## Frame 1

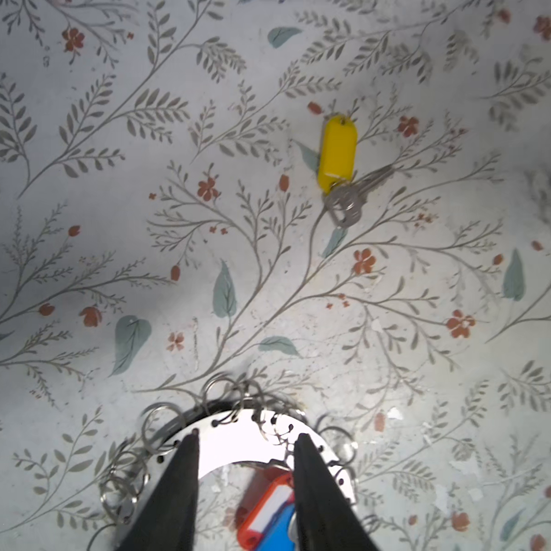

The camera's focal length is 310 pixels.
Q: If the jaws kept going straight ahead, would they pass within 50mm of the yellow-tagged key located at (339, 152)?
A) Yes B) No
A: B
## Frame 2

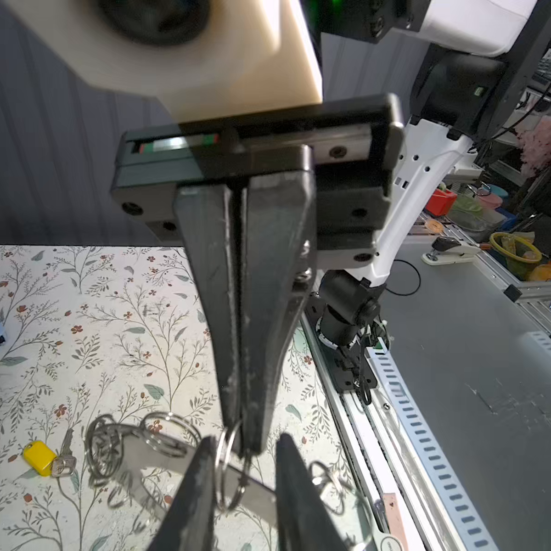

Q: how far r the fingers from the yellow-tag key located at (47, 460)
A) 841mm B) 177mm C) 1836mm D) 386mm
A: D
